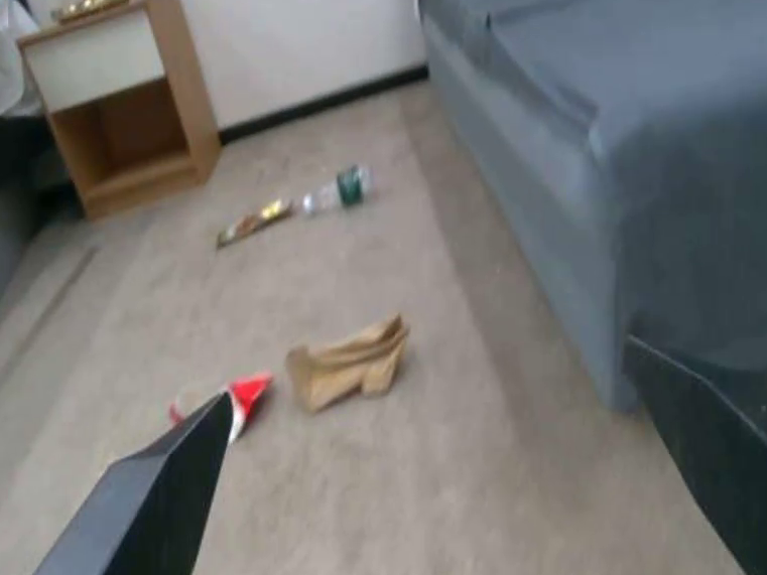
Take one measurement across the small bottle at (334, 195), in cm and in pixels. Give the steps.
True size ≈ 17.8 cm
Edges: (303, 211), (371, 177)
Size in the image = √((371 − 303)² + (211 − 177)²) = 76 px
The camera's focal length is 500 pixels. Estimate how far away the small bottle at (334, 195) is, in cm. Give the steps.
Distance from the camera = focal length × true size ÷ size in the image = 500 × 17.8 ÷ 76 = 117.1 cm
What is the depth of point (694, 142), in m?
0.434
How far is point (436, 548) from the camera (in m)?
0.549
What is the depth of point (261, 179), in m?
1.502
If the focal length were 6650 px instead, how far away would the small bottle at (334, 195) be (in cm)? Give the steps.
Distance from the camera = focal length × true size ÷ size in the image = 6650 × 17.8 ÷ 76 = 1557.5 cm
